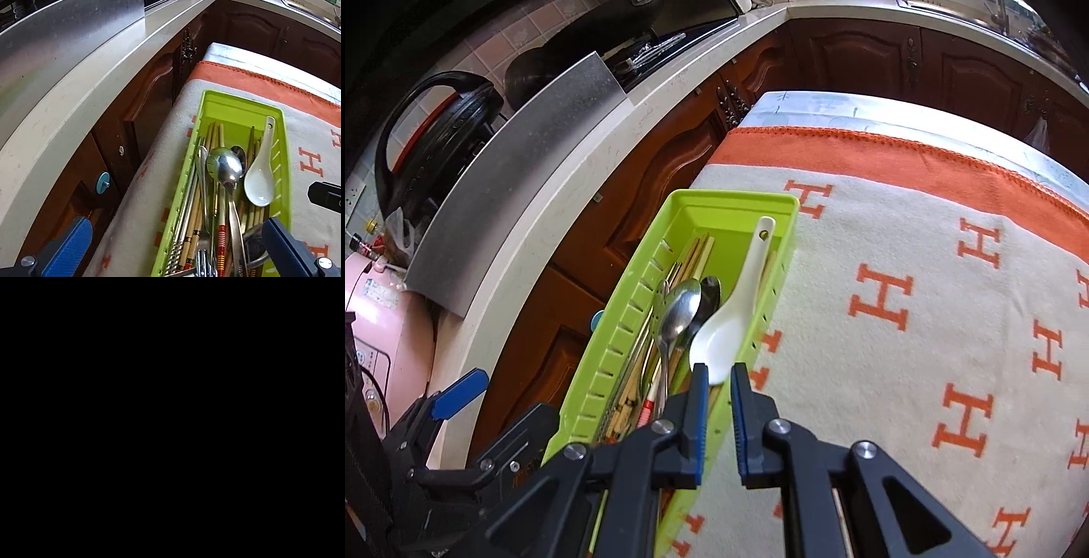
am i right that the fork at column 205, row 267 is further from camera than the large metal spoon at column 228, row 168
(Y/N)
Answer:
N
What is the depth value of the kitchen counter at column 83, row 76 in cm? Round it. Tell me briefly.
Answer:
Looks like 21 cm.
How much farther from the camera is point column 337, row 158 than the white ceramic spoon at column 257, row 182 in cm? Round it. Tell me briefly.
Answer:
Approximately 5 cm.
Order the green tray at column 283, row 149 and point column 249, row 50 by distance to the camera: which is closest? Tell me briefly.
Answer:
The green tray at column 283, row 149 sits closer.
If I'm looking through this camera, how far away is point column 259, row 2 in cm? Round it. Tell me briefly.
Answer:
I'd estimate 65 cm.
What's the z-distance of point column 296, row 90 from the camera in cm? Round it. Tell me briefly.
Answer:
It's about 37 cm away.
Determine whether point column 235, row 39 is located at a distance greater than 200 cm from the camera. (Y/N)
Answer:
N
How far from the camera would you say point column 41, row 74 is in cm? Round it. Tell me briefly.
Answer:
About 17 cm from the camera.
